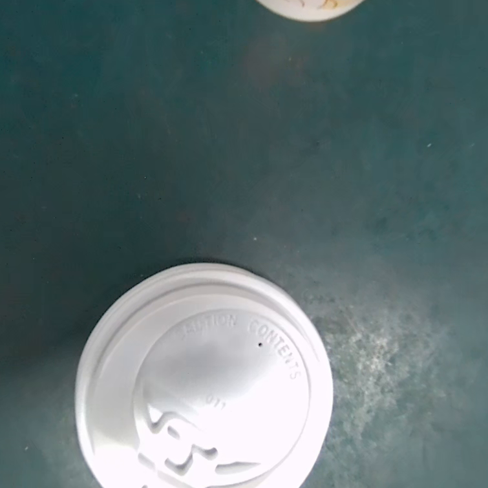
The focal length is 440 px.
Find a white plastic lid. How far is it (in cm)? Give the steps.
Position in the image: (204, 373)
Edges: (98, 323), (305, 478)
Size in pixels = sqrt((305 - 98)**2 + (478 - 323)**2) = 259 px
Actual size ~ 8.6 cm
Depth = focal length * actual size / size in pixels = 440 * 8.6 / 259 = 14.6 cm
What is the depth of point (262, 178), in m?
0.150
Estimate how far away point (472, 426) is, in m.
0.174
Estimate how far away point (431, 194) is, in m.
0.157
